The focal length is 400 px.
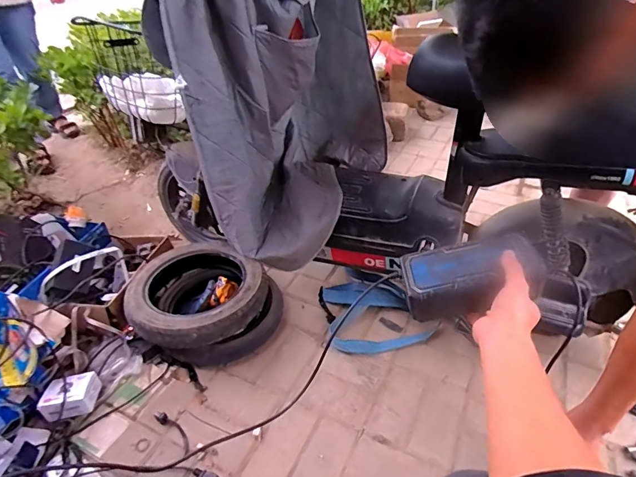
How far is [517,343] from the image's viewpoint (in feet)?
1.374

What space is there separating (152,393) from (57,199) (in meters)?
1.024

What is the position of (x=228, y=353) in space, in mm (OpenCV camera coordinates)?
(-224, 289, 1026)

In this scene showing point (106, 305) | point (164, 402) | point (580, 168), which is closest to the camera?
point (580, 168)

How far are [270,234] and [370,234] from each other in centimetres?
23.9

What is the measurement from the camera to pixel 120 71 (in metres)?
1.039

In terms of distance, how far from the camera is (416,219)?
0.906m

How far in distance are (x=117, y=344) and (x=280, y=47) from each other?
821mm

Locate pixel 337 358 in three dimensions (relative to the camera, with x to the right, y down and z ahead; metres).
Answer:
(0.053, 0.311, 1.041)

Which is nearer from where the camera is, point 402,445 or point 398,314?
point 402,445

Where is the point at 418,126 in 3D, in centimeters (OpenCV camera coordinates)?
(53.4, -59.0, 209.4)

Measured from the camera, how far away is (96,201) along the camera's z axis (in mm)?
1706

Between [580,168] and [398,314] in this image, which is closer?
[580,168]

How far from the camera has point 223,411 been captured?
3.090 ft

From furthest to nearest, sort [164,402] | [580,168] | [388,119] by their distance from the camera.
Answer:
[388,119] → [164,402] → [580,168]

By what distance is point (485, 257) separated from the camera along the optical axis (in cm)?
52.7

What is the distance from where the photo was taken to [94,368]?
101.5 cm

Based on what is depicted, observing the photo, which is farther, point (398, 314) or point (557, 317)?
point (398, 314)

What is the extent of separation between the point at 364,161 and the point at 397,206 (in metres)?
0.328

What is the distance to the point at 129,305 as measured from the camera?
3.388 feet

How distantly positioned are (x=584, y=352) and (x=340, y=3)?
3.562 feet

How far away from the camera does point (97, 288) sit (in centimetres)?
113.8

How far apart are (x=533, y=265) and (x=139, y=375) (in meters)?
0.935
